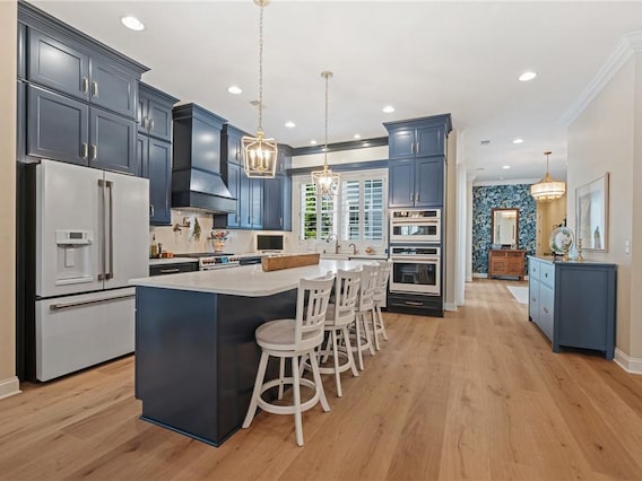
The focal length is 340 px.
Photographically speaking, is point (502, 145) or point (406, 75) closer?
point (406, 75)

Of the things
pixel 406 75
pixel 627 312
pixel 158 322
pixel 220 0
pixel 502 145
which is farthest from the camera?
pixel 502 145

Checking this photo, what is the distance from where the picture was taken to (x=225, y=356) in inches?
80.1

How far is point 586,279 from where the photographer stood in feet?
11.4

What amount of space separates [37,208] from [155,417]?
6.40 feet

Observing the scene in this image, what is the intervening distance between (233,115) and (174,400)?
426 centimetres

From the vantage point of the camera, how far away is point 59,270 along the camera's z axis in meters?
2.86

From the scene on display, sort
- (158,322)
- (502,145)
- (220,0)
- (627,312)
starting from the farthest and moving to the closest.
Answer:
1. (502,145)
2. (627,312)
3. (220,0)
4. (158,322)

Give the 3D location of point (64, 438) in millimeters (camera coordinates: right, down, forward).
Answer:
(-1549, 1201, 2054)

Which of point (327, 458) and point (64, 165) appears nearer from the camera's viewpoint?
point (327, 458)

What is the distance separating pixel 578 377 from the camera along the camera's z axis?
9.73 ft

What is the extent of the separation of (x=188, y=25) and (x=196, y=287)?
2.42m

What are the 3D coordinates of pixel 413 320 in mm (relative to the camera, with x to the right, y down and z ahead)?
(1404, 1211, 5083)

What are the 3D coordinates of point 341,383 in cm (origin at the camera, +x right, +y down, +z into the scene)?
(18, 122, 286)

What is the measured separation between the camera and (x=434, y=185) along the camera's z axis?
17.2ft

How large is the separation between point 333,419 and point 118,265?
8.13 ft

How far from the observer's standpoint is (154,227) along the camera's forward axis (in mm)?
4713

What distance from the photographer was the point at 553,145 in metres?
6.51

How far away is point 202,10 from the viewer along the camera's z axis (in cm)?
277

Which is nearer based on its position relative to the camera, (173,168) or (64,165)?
(64,165)

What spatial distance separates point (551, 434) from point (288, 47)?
376cm

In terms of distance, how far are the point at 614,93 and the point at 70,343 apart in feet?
19.0

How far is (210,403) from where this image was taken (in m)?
1.99
